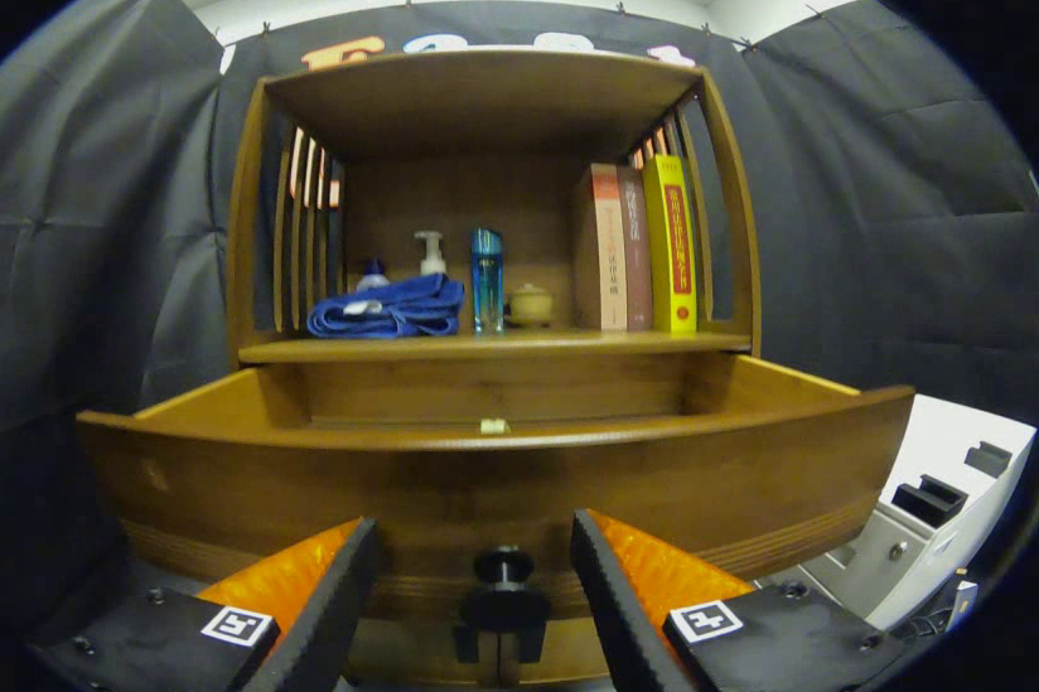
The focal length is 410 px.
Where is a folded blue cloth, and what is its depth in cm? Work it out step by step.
Location: (390, 309)
Edge pixels: (312, 310), (461, 303)
Size in the image = sqrt((461 - 312)^2 + (310 - 303)^2) = 149 px
Actual size ≈ 18.9 cm
Distance = focal length * actual size / size in the image = 410 * 18.9 / 149 = 52.0 cm
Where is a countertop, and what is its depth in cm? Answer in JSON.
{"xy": [496, 343], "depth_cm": 40.1}
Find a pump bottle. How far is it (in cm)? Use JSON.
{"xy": [430, 253], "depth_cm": 68.8}
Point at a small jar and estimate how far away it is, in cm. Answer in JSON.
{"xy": [531, 305], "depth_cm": 64.5}
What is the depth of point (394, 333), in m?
0.487
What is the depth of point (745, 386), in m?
0.343
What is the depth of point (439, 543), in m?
0.160
